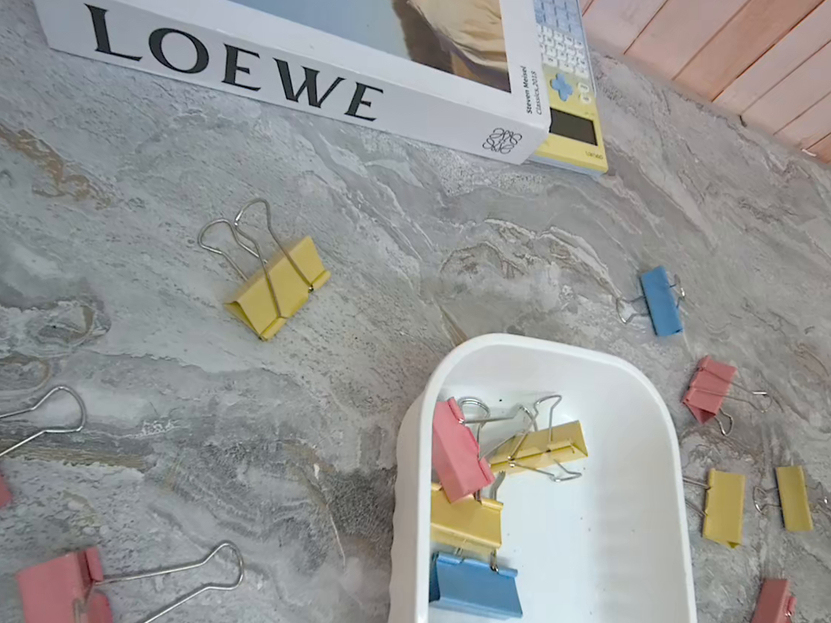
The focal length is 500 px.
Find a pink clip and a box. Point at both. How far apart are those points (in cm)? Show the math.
Pink clip: at (461, 466), depth ≈ 26.4 cm
Box: at (342, 16), depth ≈ 27.1 cm
Gap across the image ≈ 23.6 cm
Depth gap = 27.1 − 26.4 = 0.7 cm
Total distance = √(gap across the image² + depth gap²) = √(23.6² + 0.7²) = 23.6 cm
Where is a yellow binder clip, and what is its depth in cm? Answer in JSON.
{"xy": [272, 296], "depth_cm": 24.4}
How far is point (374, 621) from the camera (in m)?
0.249
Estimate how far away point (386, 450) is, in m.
0.272
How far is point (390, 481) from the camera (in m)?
0.270
